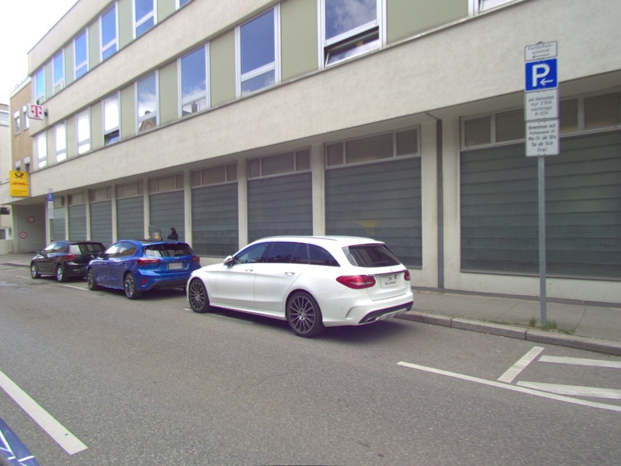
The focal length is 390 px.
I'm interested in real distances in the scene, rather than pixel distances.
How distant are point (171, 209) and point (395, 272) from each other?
1311 centimetres

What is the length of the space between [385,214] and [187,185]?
354 inches

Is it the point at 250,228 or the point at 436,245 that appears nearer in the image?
the point at 436,245

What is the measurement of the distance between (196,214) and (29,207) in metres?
26.4

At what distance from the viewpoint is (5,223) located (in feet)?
116

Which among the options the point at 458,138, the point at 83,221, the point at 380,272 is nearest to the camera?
the point at 380,272

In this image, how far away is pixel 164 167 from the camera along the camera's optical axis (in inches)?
585

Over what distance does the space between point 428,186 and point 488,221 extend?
153cm

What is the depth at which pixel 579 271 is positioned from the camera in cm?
744

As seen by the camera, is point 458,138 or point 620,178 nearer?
point 620,178

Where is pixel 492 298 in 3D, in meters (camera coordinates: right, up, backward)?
(3.60, -1.27, -7.77)

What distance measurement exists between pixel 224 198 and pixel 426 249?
782 centimetres

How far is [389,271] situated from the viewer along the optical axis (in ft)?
17.8

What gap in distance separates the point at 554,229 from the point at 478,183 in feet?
5.58

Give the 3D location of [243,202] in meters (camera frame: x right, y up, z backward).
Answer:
(-2.32, 1.01, -13.37)

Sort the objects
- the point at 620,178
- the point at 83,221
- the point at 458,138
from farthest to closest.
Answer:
the point at 83,221 → the point at 458,138 → the point at 620,178

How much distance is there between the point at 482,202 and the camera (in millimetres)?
8525

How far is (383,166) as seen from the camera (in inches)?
394

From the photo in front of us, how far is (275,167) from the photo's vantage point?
12.4 meters

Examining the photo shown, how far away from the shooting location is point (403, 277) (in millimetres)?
5813

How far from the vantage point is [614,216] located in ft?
23.4

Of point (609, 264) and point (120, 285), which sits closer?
point (609, 264)

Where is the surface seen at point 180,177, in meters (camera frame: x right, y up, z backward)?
(-5.39, 2.25, -15.94)
